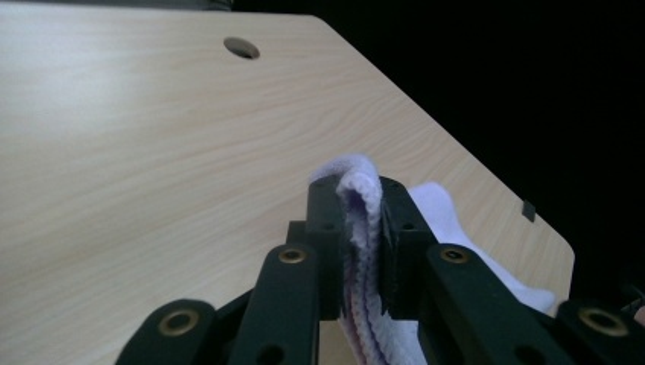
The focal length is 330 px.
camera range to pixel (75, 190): 0.23 m
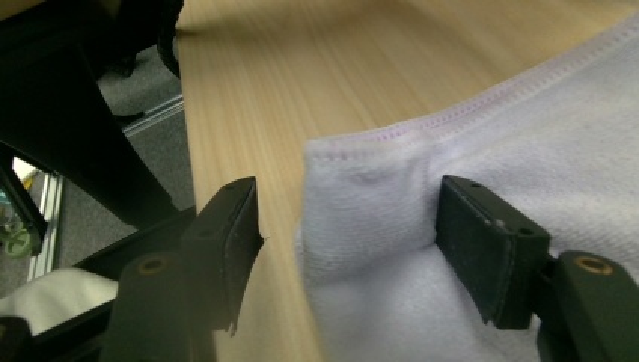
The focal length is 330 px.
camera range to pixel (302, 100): 0.16 m
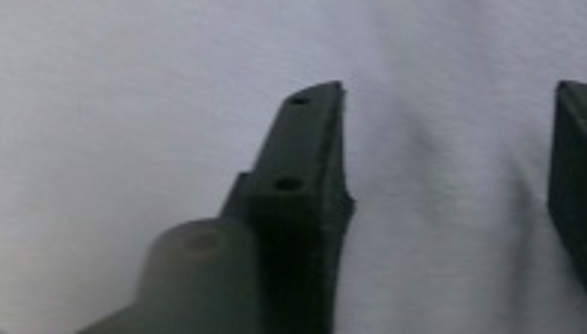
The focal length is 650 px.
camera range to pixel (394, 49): 0.11 m
